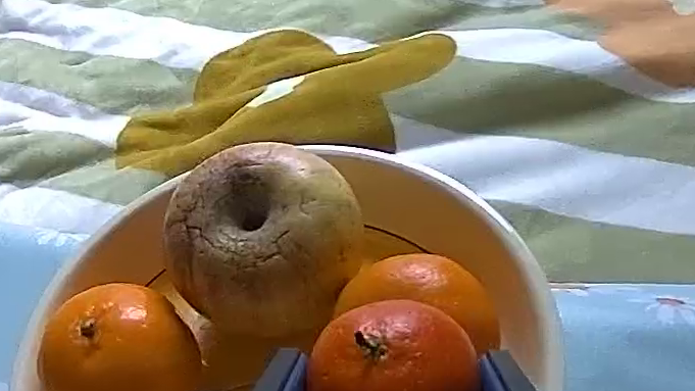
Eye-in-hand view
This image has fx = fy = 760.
the apple grasp width: 2.8 inches
